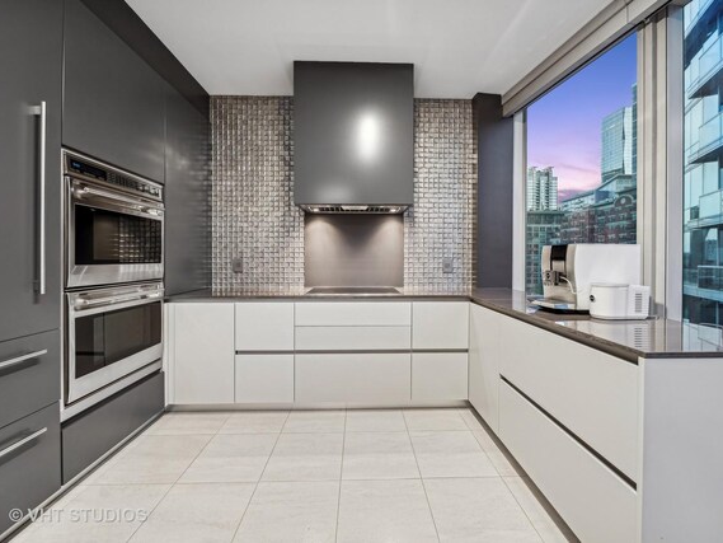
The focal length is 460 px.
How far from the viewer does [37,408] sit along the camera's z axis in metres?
1.84

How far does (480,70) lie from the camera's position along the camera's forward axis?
127 inches

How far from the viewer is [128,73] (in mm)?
2513

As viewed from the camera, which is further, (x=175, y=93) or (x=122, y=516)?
(x=175, y=93)

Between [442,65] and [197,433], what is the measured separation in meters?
2.85

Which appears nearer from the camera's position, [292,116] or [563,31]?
[563,31]

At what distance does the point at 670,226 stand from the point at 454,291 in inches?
68.9

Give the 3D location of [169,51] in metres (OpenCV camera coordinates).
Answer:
(-1.23, -1.41, 3.00)

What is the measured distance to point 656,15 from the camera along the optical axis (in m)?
2.11

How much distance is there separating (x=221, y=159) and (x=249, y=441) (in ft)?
7.30

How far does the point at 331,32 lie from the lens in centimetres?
275

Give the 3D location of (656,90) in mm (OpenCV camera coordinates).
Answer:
(1373, -840, 2122)

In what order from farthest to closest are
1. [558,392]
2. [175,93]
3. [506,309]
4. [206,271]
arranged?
[206,271], [175,93], [506,309], [558,392]

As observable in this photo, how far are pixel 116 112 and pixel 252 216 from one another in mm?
1507

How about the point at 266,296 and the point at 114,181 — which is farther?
the point at 266,296

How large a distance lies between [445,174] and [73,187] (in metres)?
2.65

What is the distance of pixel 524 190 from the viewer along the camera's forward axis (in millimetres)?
3737

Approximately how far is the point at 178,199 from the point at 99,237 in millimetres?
1041

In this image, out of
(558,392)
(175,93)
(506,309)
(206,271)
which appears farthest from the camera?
(206,271)

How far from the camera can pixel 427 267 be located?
3830mm

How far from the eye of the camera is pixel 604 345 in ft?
4.81

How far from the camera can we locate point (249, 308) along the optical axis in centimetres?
315

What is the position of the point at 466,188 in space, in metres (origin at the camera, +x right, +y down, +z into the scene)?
(0.87, -0.68, 3.80)
